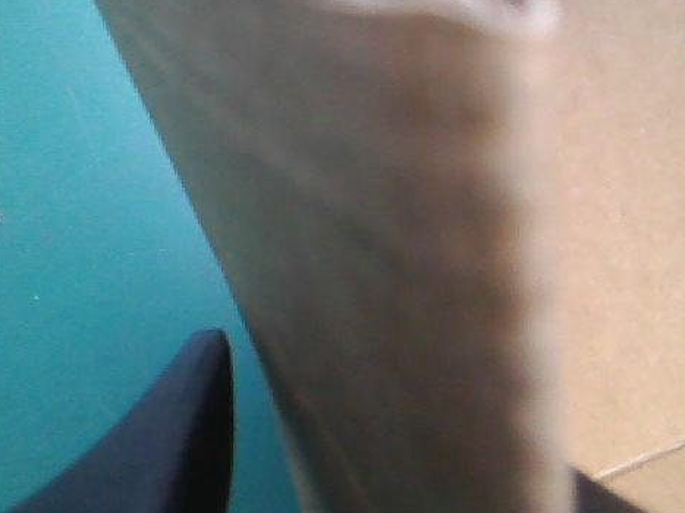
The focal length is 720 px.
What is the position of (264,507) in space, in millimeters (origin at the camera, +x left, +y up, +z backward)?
(31, -98, -294)

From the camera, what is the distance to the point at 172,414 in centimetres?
9.0

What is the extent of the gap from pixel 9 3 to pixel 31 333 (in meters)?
0.14

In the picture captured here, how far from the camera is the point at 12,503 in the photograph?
29.2 centimetres

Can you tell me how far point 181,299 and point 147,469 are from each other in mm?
220

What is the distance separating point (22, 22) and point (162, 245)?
0.11 m

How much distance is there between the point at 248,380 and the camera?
0.29 m

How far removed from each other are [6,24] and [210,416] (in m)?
0.26

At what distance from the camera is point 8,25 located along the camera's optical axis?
0.970 ft

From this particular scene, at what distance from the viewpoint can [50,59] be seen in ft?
0.97

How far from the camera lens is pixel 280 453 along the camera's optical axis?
295mm

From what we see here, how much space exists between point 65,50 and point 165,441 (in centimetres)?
25.7

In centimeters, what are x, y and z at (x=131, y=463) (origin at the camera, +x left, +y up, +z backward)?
(2.3, -2.2, -8.0)

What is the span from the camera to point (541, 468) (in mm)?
81

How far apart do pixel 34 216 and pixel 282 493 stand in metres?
0.15

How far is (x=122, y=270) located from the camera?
0.29 m

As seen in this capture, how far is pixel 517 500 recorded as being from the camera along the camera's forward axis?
0.07 m

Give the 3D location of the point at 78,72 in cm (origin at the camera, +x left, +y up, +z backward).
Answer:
(11.1, 7.7, -29.6)
